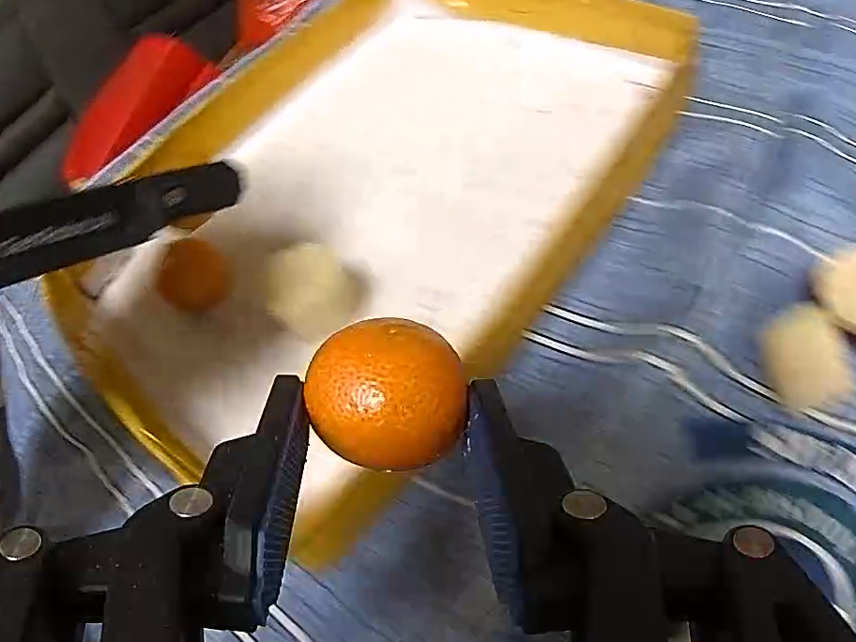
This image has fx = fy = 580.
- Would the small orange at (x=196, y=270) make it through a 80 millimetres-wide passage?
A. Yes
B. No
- A.
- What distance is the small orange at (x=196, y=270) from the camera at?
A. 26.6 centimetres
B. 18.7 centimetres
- A.
